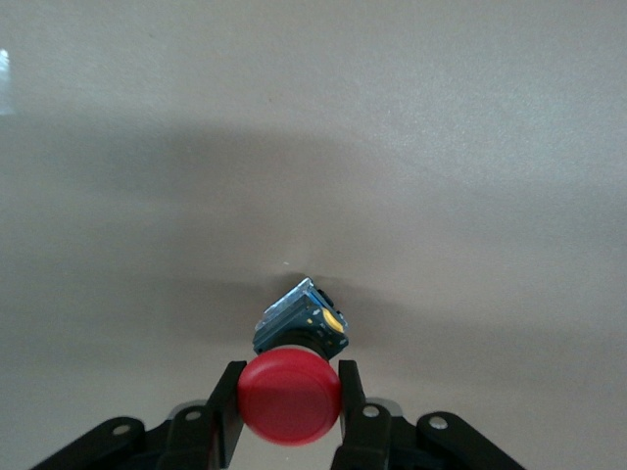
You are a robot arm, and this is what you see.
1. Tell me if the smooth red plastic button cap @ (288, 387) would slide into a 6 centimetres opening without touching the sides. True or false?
True
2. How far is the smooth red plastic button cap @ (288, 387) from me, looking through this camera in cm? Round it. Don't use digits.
Thirteen centimetres
